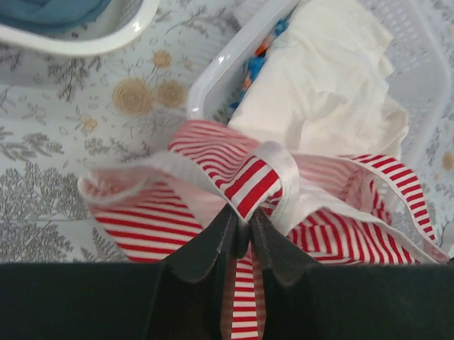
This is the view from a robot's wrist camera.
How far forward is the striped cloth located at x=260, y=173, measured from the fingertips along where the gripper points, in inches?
0.2 in
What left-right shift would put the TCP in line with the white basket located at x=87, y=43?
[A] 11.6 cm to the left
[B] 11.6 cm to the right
A
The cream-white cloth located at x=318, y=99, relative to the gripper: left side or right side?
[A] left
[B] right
B
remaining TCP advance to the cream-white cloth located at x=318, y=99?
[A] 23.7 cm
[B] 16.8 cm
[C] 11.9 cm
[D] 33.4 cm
A
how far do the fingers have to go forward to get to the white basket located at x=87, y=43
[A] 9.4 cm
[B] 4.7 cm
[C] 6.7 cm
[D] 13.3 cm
D
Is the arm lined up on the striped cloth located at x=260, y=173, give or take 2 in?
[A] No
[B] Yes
B
